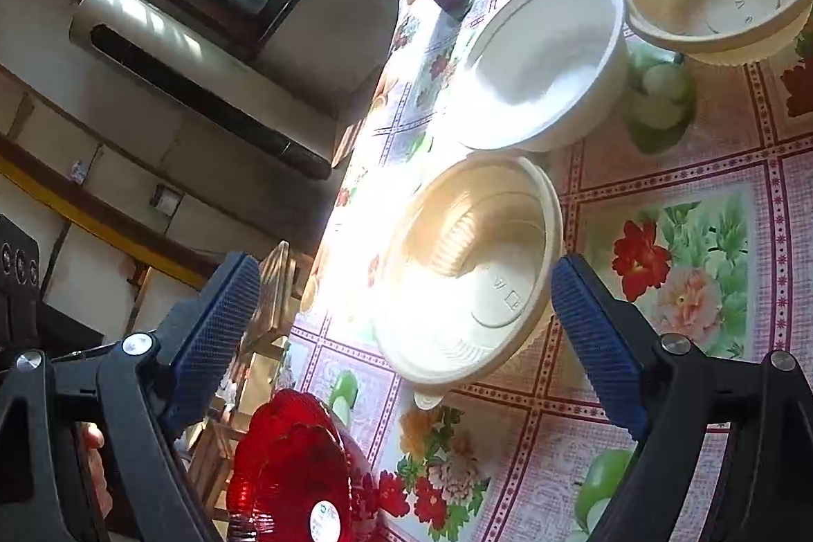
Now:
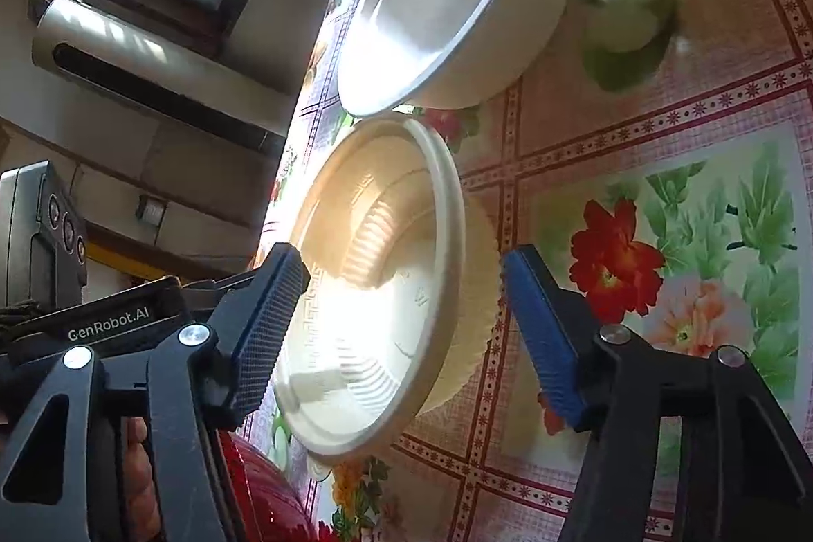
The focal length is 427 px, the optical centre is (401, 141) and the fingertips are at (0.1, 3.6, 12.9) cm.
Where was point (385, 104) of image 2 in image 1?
[504, 145]
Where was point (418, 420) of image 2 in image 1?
[493, 373]
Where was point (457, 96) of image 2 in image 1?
[547, 145]
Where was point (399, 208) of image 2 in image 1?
[482, 219]
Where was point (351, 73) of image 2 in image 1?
[461, 113]
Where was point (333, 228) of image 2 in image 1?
[428, 229]
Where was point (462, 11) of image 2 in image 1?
[540, 77]
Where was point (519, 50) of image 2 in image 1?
[593, 119]
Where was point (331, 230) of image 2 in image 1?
[426, 230]
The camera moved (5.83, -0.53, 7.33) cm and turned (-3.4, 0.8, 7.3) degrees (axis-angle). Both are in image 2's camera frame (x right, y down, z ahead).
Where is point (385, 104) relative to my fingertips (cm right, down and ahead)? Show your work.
In image 1: (504, 145)
Lens distortion: small
Without the rotation = (504, 145) rotated by (3.4, -0.8, -7.3) degrees = (496, 107)
Disparity in x = 496 - 385 = 111 px
Pixels from centre = 496 - 401 = 95 px
Depth = (focal length * move right - pixels from centre * move ahead) / disparity = (427 * 5.83 - 95 * 7.33) / 111 = (2489.41 - 696.35) / 111 = 1793.06 / 111 = 16.2 cm
Right of the camera = (x - centre x) * depth / focal length = (385 - 401) * 16.2 / 427 = -0.6 cm
Down from the camera = (y - centre y) * depth / focal length = (104 - 141) * 16.2 / 427 = -1.4 cm
From the fingertips = (right, down, depth) - fingertips = (-0.6, -1.4, 16.2) - (0.1, 3.6, 12.9) = (-0.7, -5.0, 3.3) cm
Between the fingers? no
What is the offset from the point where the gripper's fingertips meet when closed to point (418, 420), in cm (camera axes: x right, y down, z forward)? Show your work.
In image 1: (493, 373)
Lens distortion: too large to triangulate
Depth by eye ~ 15.2 cm
Right of the camera ~ 0.7 cm
Down from the camera ~ 11.8 cm
From the fingertips = (right, down, depth) - fingertips = (0.7, 11.8, 15.2) - (0.1, 3.6, 12.9) = (0.6, 8.2, 2.3) cm
Between the fingers? no
